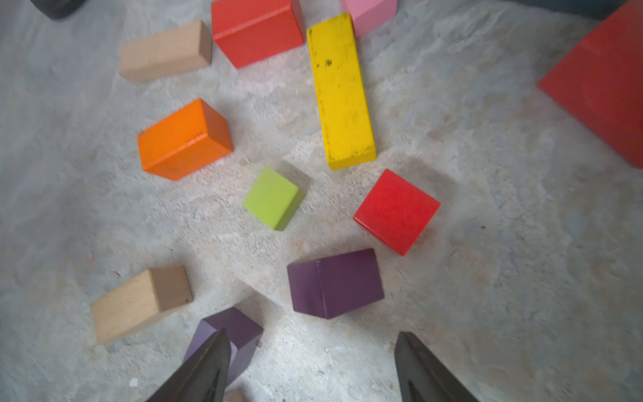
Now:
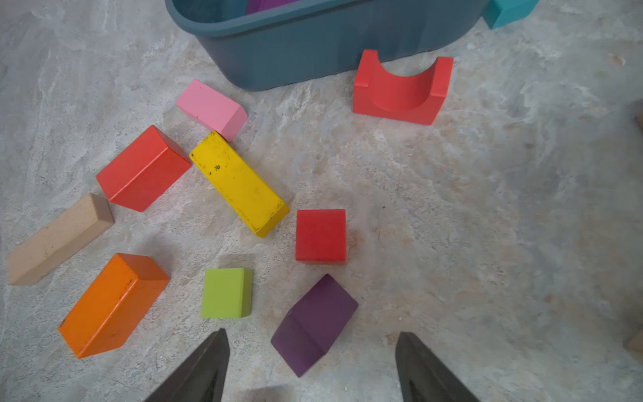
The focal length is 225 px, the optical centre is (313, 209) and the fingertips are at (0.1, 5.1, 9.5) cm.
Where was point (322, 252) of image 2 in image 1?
[384, 227]
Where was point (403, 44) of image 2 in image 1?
out of view
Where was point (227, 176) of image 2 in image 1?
[333, 79]
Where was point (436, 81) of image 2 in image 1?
out of view
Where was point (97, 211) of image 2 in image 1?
[200, 44]
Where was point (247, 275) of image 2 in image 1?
[298, 196]
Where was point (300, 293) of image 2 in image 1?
[336, 247]
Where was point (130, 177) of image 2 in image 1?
[240, 22]
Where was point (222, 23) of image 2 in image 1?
out of view
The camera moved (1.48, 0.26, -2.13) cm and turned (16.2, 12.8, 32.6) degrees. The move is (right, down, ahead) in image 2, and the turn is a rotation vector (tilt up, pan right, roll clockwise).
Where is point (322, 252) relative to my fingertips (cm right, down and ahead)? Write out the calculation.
Match in image 1: (384, 227)
Lens distortion: small
Corrected for the turn = (384, 227) rotated by (-16.2, -12.8, -32.6) degrees = (352, 260)
Disparity in x = 352 - 322 = 30 px
Pixels from centre = 352 - 313 = 39 px
Depth = (focal length * move right - pixels from centre * move ahead) / disparity = (225 * 1.48 - 39 * (-2.13)) / 30 = (333 - (-83.07)) / 30 = 416.07 / 30 = 13.9 cm
Right of the camera: about 0.6 cm
Down from the camera: about 2.4 cm
From the fingertips = (right, down, depth) - fingertips = (0.6, 2.4, 13.9) - (0.1, 5.1, 9.5) = (0.5, -2.7, 4.4) cm
Between the fingers? no
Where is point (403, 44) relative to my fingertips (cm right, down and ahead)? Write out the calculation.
Match in image 1: out of view, so can't triangulate
Depth: about 17.6 cm
Right of the camera: about 7.0 cm
Down from the camera: about -12.1 cm
From the fingertips = (right, down, depth) - fingertips = (7.0, -12.1, 17.6) - (0.1, 5.1, 9.5) = (6.9, -17.2, 8.1) cm
Between the fingers? no
